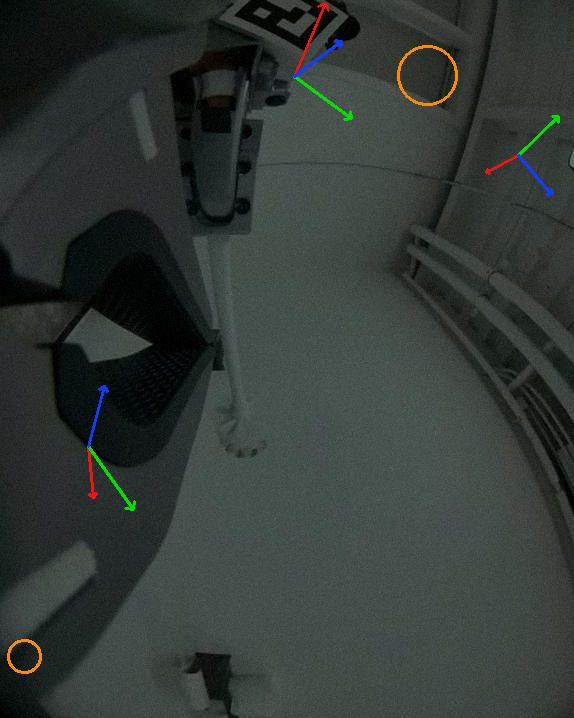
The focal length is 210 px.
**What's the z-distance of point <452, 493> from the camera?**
21.9 in

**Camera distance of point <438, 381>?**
36.0 in

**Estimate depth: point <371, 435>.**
28.7 in

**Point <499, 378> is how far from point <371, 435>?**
34.2 in

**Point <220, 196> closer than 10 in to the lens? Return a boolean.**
true

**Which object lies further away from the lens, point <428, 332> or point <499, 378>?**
point <428, 332>

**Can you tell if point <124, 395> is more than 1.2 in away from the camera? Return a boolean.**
true

